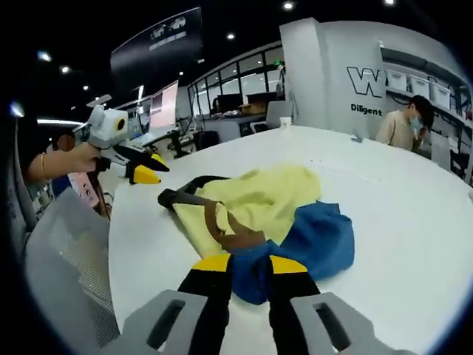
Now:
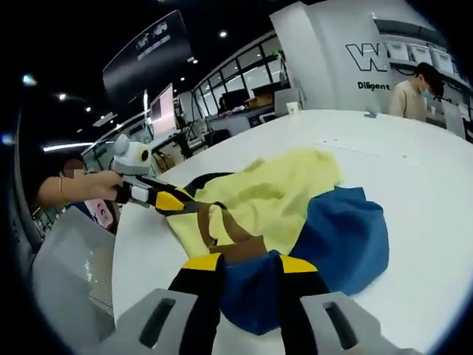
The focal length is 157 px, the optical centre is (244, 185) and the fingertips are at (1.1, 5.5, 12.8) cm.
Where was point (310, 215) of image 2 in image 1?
[296, 220]
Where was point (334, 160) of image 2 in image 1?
[318, 179]
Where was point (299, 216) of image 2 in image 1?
[288, 220]
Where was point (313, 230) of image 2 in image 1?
[298, 230]
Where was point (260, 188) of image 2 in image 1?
[254, 195]
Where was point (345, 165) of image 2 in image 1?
[327, 183]
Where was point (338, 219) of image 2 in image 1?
[317, 225]
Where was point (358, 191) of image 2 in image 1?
[335, 206]
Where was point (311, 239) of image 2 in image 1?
[297, 237]
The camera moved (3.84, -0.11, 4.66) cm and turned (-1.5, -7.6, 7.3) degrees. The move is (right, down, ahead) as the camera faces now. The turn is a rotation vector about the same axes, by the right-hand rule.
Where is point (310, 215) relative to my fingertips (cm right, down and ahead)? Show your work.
In image 1: (296, 220)
Lens distortion: small
With the camera's turn undone = (296, 220) rotated by (1.5, 7.6, -7.3) degrees = (324, 209)
Parallax in x = 324 − 310 = 14 px
Pixels from centre = 324 − 244 = 80 px
Depth = (focal length × move right − pixels from centre × move ahead) ÷ parallax = (157 × 3.84 − 80 × 4.66) ÷ 14 = (602.88 − 372.8) ÷ 14 = 230.08 ÷ 14 = 16.4 cm
Right of the camera ≈ 7.4 cm
Down from the camera ≈ 3.4 cm
Offset = (right, down, depth) − fingertips = (7.4, 3.4, 16.4) − (1.1, 5.5, 12.8) = (6.3, -2.1, 3.6) cm
Would the fingertips close on that exact spot? no
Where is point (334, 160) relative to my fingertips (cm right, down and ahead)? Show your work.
In image 1: (318, 179)
Lens distortion: too large to triangulate
Estimated depth ≈ 26.5 cm
Right of the camera ≈ 17.4 cm
Down from the camera ≈ -4.7 cm
Offset = (right, down, depth) − fingertips = (17.4, -4.7, 26.5) − (1.1, 5.5, 12.8) = (16.3, -10.2, 13.7) cm
Would the fingertips close on that exact spot? no
